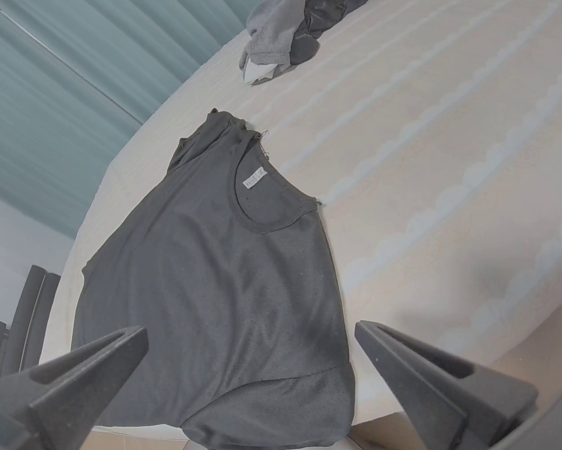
Q: how far away is the spot at pixel x=209, y=300 from the spot at pixel x=175, y=108
Give it in inches. Reply in plain English.
A: Around 34.9 inches, point to point.
Q: Depth-wise, how much farther is the spot at pixel x=209, y=300 than the spot at pixel x=364, y=371? Give it in inches. Reply in plain English.
A: The spot at pixel x=209, y=300 is 3.5 inches farther back.
Q: Figure out the depth difference between the spot at pixel x=225, y=240 and the closer spot at pixel x=346, y=161
Give it in inches. Reply in plain English.
A: Roughly 1.5 inches.
Q: Measure the spot at pixel x=346, y=161 to the spot at pixel x=225, y=240, straight line. Give it in inches. Reply in plain English.
A: Roughly 6.2 inches in a straight line.
